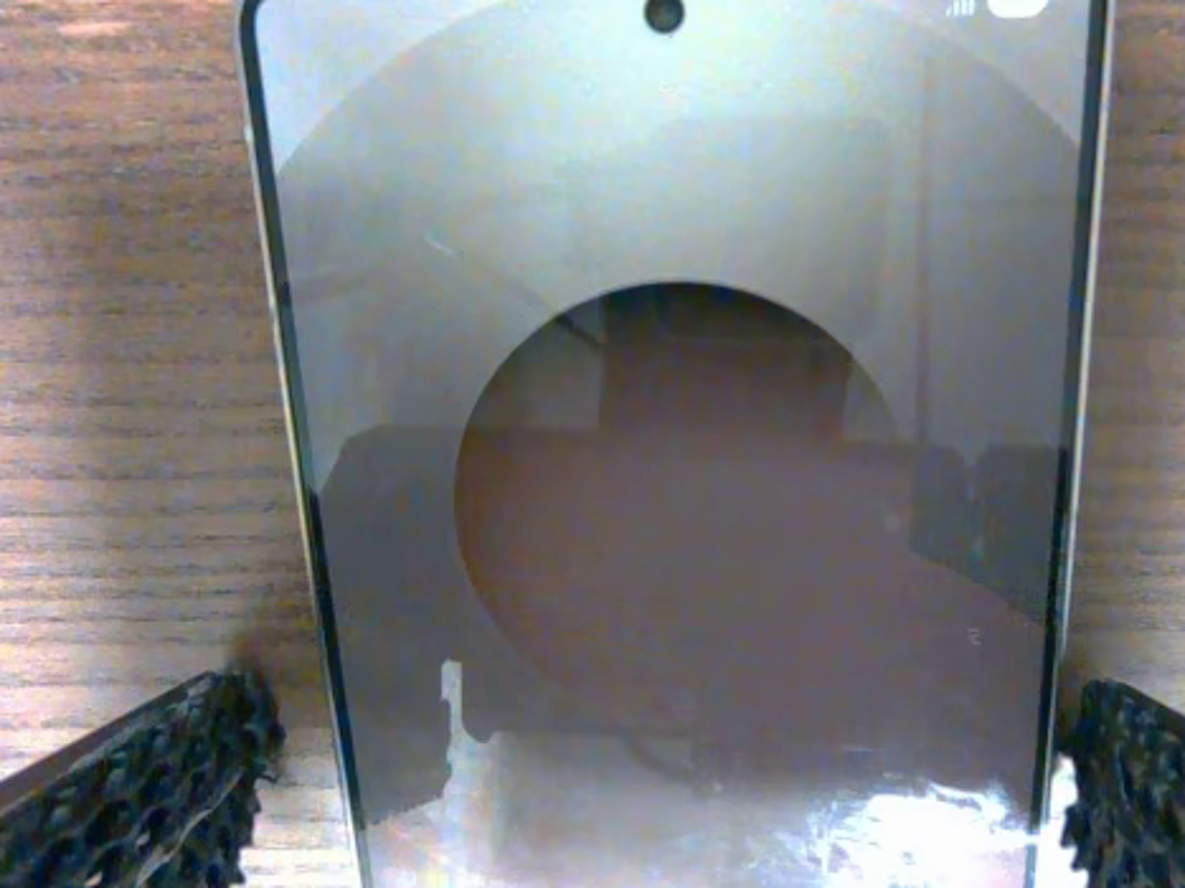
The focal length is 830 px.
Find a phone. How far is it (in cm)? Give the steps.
Location: (683, 209)
Opposite edges: (290, 432), (1079, 432)
Span in the image = 1079 − 290 = 789 px
Physical span ≈ 7.8 cm
Distance from the camera = focal length × physical span / span in the image = 830 × 7.8 / 789 = 8.2 cm
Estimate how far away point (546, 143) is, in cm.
7.4
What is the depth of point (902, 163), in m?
0.075
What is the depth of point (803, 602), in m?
0.085
